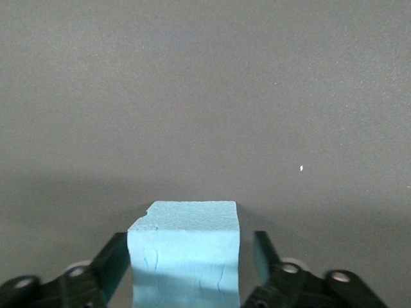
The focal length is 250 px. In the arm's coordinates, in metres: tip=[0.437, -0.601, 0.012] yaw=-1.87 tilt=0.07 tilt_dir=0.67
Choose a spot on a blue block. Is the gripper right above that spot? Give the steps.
Blue block: pixel (185, 256)
Where the gripper would land: (191, 251)
Offset right in the image ≈ 0.002 m
Offset up in the image ≈ 0.012 m, ignoring height (the point only appears below the landing spot because of the viewpoint)
Image right, in the arm's axes = (cos(yaw), sin(yaw)) = (cos(-1.87), sin(-1.87)) = (-0.295, -0.956)
Image up, in the arm's axes = (-sin(yaw), cos(yaw)) = (0.956, -0.295)
Move = offset right × image right + offset up × image up = 0.002 × (-0.295, -0.956) + 0.012 × (0.956, -0.295) = (0.011, -0.005) m
Goal = tip + move = (0.437, -0.601) + (0.011, -0.005) = (0.448, -0.606) m
Distance to move = √(0.011² + (-0.005)²) = 0.012 m
Lined up (within 0.02 m)? 0.012 < 0.02, so yes
